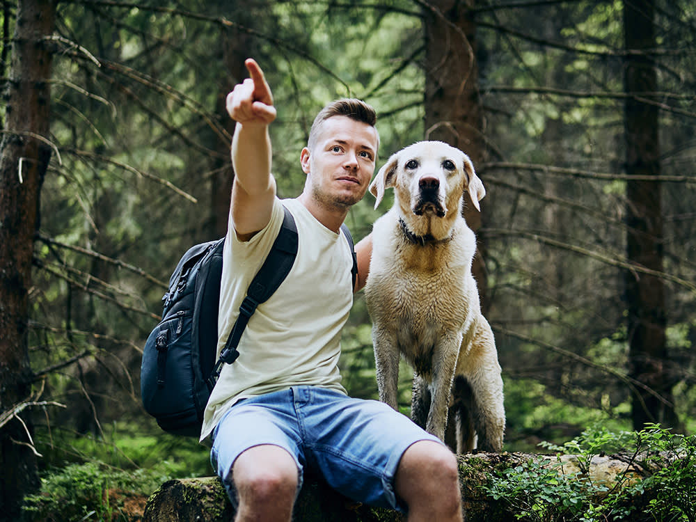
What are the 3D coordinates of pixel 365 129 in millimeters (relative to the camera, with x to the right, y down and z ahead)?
(99, -767, 3350)

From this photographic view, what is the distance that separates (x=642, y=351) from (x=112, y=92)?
7.66 m

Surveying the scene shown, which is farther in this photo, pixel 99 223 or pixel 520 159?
pixel 520 159

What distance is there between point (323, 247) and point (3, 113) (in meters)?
4.50

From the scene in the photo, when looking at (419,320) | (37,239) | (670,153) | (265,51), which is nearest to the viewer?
(419,320)

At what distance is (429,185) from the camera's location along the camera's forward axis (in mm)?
3562

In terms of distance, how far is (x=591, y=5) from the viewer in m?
9.02

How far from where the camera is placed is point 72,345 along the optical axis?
4.80m

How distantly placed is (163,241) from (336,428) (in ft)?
28.7

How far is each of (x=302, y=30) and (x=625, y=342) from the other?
729 centimetres

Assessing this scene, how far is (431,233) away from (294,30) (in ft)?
22.1

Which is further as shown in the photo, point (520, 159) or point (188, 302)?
point (520, 159)

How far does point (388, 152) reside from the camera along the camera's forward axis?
10.5 metres

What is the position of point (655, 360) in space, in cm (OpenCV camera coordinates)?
(395, 127, 739)

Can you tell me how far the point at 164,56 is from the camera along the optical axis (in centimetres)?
934

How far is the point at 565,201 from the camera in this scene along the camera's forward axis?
19.2 ft

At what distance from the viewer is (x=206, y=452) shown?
8.39m

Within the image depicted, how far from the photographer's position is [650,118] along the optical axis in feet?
27.7

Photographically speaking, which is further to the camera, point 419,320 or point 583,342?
point 583,342

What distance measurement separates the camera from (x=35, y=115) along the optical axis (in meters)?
4.86

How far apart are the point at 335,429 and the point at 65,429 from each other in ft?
11.3

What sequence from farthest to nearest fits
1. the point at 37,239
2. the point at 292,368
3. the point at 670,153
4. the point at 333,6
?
the point at 670,153
the point at 333,6
the point at 37,239
the point at 292,368

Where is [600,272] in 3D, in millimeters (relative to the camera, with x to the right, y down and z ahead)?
(5079, 231, 11594)
